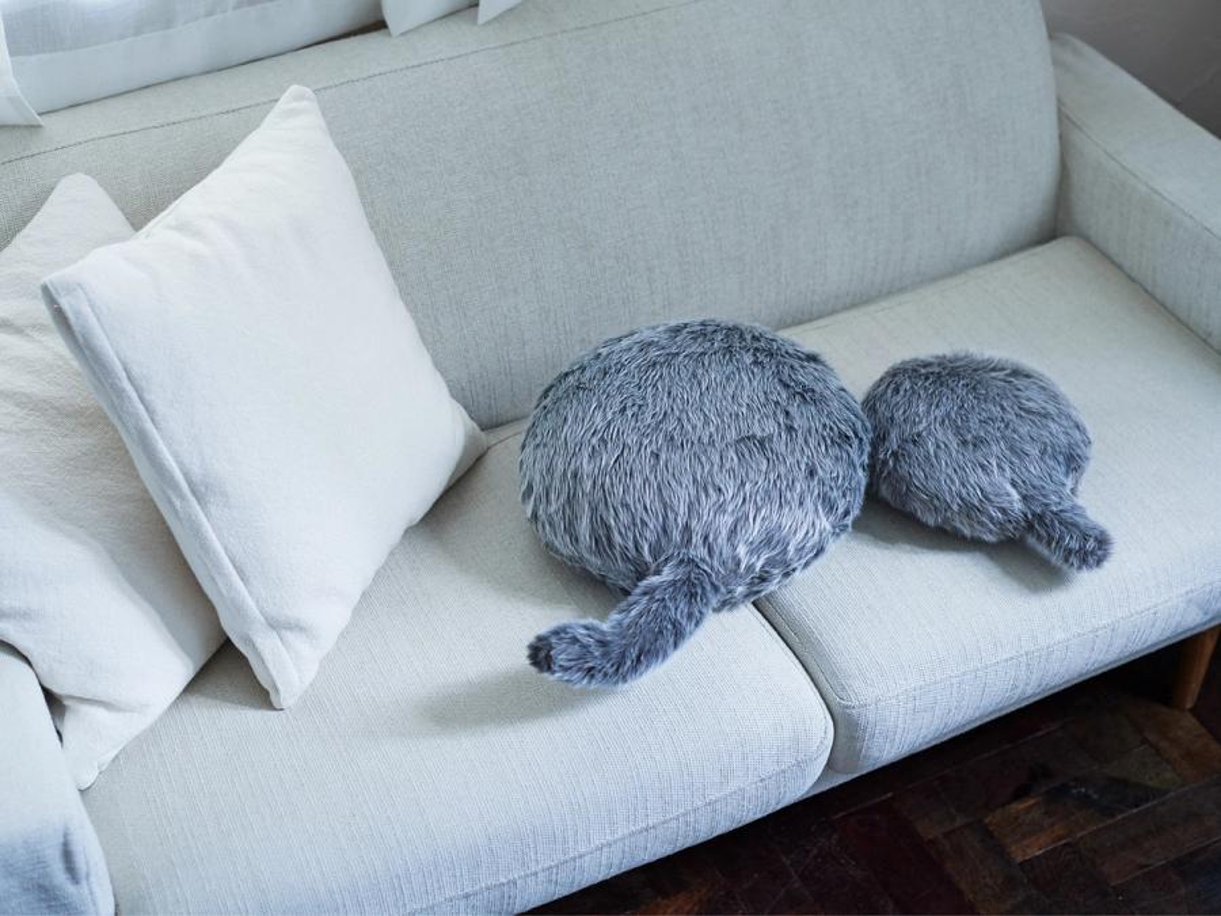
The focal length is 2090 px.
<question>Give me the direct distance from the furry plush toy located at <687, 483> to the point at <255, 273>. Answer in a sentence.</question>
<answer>In the real scene, the furry plush toy located at <687, 483> and the point at <255, 273> are separated by 0.44 meters, point to point.</answer>
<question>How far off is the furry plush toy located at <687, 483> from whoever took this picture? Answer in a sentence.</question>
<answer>The depth of the furry plush toy located at <687, 483> is 1.95 meters.</answer>
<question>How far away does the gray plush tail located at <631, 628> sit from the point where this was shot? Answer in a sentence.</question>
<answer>Along the camera's viewing axis, the gray plush tail located at <631, 628> is 1.88 meters out.</answer>
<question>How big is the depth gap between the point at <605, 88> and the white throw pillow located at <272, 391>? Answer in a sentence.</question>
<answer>Seen from the camera, the point at <605, 88> lies further off than the white throw pillow located at <272, 391> by about 0.38 meters.</answer>
